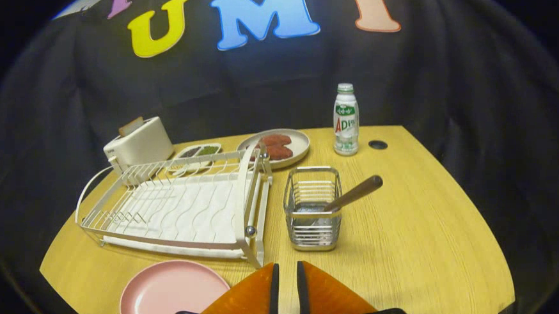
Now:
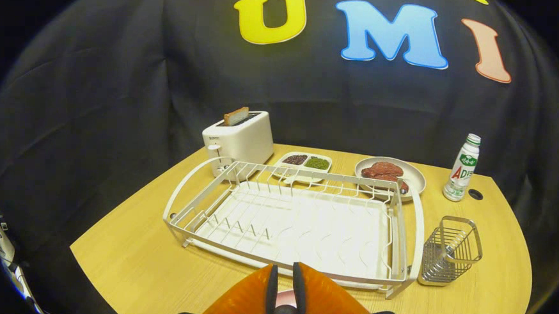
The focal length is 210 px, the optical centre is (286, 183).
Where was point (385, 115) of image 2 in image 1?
[267, 92]
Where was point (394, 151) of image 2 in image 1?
[286, 123]
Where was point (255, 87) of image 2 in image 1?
[151, 97]
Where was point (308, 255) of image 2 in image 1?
[185, 231]
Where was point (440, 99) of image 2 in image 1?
[321, 62]
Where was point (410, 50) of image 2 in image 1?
[280, 25]
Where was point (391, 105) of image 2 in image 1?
[270, 81]
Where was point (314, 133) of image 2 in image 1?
[208, 125]
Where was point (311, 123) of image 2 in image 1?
[203, 116]
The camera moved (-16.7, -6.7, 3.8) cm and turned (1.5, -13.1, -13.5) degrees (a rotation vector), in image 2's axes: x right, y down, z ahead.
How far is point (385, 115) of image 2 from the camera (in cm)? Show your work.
Match in image 1: (267, 92)
Lens distortion: too large to triangulate
Depth ≈ 61.7 cm
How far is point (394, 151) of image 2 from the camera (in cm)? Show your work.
Match in image 1: (286, 123)
Lens distortion: too large to triangulate
Depth ≈ 67.2 cm
